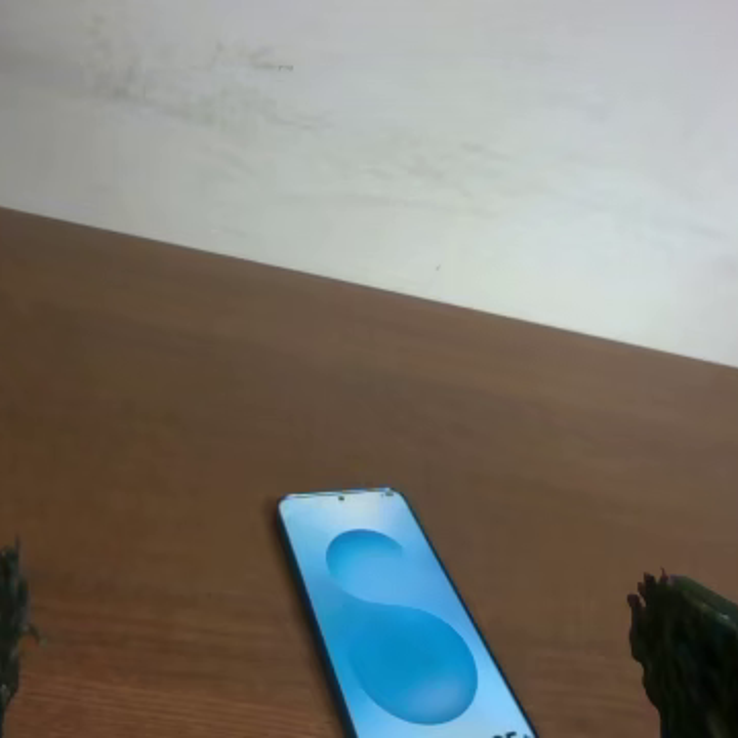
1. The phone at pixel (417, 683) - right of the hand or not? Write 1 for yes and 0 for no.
1
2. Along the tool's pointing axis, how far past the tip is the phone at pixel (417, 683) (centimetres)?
11.9cm
